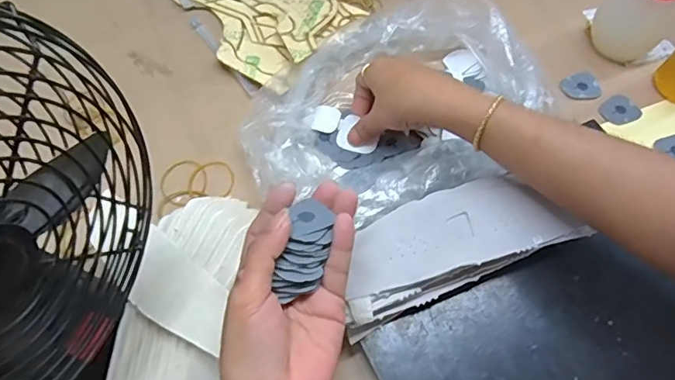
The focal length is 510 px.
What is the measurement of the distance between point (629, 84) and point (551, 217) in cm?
24.9

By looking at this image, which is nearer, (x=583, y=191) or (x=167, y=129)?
(x=583, y=191)

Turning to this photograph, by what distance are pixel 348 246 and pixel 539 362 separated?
18.2 cm

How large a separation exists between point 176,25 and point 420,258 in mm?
385

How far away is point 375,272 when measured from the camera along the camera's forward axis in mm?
373

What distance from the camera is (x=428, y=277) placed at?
37.6cm

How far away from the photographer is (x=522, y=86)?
18.77 inches

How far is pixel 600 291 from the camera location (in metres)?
0.408

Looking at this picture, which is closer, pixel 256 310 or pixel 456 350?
pixel 256 310

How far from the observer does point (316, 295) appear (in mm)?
323

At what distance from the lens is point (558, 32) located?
587 millimetres

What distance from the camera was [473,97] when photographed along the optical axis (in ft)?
1.230

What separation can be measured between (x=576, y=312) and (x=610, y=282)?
0.039 meters

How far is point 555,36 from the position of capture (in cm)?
58.9

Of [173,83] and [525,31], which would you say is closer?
[173,83]

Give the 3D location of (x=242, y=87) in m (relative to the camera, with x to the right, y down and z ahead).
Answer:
(-0.098, -0.106, 0.527)

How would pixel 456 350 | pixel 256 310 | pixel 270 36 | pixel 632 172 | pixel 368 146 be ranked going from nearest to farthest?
1. pixel 256 310
2. pixel 632 172
3. pixel 456 350
4. pixel 368 146
5. pixel 270 36

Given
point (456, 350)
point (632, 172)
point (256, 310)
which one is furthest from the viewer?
point (456, 350)

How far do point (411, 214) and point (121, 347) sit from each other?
0.232 m

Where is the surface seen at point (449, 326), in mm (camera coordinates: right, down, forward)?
(85, 104, 393)

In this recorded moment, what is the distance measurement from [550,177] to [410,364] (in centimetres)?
16.9

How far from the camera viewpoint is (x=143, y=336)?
1.209ft

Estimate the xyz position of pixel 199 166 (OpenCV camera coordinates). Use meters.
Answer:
(-0.129, -0.022, 0.482)
